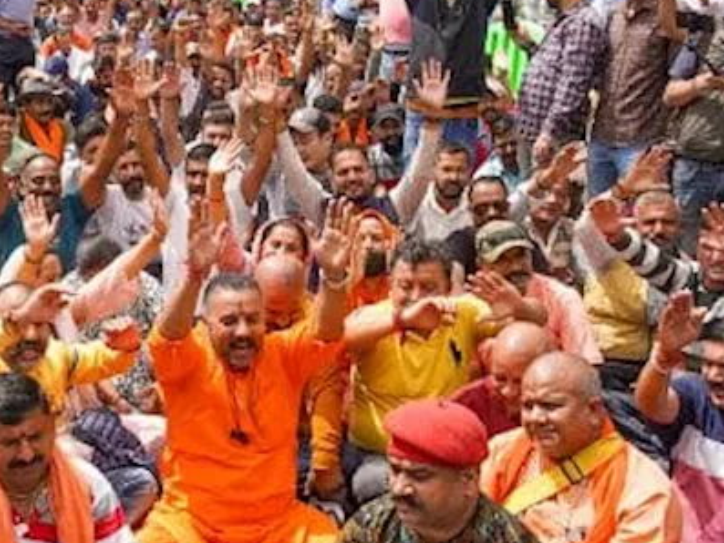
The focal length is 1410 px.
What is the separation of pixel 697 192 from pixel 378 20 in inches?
173

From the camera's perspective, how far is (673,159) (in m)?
7.21

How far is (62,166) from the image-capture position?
7.52 meters

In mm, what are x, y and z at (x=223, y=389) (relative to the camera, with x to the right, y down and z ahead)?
(-474, 401, 4813)

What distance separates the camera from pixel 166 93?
7844 mm

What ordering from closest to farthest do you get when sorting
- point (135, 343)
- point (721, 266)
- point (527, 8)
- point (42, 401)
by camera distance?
1. point (42, 401)
2. point (135, 343)
3. point (721, 266)
4. point (527, 8)

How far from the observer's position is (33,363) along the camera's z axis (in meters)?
4.85

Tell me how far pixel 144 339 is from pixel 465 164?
1867 millimetres

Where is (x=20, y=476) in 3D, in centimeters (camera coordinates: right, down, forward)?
(-98, 60, 401)

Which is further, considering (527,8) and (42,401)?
(527,8)

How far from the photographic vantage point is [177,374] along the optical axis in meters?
4.81

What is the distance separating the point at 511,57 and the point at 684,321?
693 centimetres

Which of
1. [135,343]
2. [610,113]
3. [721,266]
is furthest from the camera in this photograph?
[610,113]

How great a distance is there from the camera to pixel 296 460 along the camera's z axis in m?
5.22

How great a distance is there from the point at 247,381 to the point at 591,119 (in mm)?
3443

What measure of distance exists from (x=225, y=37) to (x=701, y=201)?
5.65 metres

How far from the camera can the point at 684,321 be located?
4.38m

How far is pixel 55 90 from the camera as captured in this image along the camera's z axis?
8.36m

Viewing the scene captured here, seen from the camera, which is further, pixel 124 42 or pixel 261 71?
pixel 124 42

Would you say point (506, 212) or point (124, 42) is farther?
point (124, 42)

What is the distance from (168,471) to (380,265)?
146cm

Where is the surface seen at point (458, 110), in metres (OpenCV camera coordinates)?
(0.51, -0.89, 7.96)

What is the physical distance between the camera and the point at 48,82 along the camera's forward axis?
8.67m
